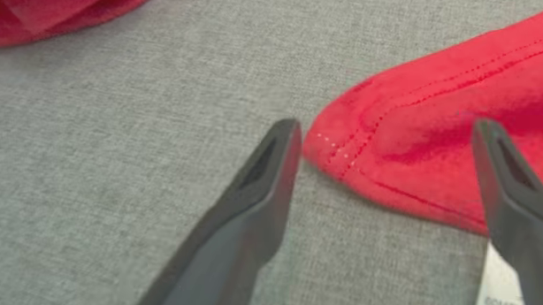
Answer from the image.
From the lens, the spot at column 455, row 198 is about 12 centimeters away.
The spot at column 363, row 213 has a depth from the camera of 13 centimeters.
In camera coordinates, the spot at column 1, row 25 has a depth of 18 centimeters.
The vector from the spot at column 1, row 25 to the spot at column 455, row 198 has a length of 18 centimeters.
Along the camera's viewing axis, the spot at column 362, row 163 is 13 centimeters out.
